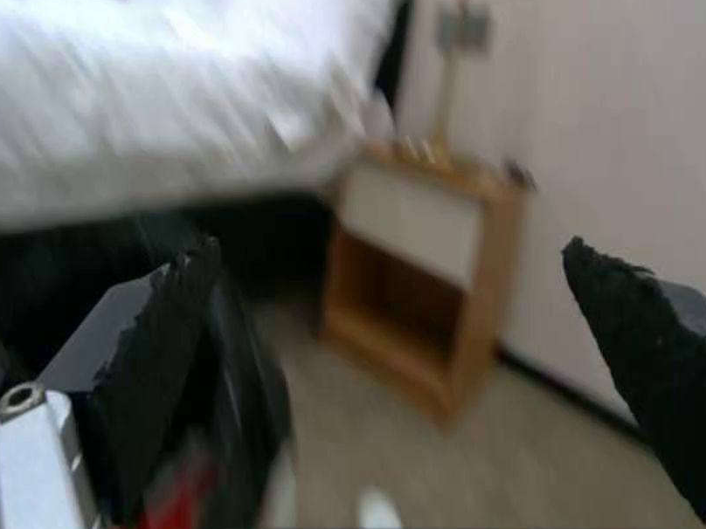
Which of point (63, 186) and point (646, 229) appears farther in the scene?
point (646, 229)

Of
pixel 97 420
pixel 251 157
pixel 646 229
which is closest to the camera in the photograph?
pixel 97 420

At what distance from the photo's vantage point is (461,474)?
895 millimetres

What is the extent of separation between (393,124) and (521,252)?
0.518 m

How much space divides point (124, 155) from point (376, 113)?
815 millimetres

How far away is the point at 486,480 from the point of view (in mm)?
894

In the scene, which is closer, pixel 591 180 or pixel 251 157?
pixel 251 157

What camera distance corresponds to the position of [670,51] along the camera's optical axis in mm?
969

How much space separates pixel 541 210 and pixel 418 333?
0.430 m

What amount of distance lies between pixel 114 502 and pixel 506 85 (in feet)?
4.265

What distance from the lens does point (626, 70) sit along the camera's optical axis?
1.028m

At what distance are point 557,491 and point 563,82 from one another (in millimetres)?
772

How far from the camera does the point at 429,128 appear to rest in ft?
4.432

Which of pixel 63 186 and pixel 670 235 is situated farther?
pixel 670 235

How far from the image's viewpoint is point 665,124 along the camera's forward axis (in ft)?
3.240

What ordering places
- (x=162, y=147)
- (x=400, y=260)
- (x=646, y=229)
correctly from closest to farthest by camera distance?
(x=162, y=147)
(x=646, y=229)
(x=400, y=260)

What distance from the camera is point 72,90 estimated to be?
0.616 metres

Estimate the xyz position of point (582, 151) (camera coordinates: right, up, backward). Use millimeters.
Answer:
(606, 224, -1102)

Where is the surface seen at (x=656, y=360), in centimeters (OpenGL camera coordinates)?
(6.4, -1.5, -8.9)

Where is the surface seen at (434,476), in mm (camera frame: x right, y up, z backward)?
(169, -329, -877)

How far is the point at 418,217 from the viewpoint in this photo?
0.952 m

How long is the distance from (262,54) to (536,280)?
858mm

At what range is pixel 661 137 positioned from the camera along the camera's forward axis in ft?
3.263
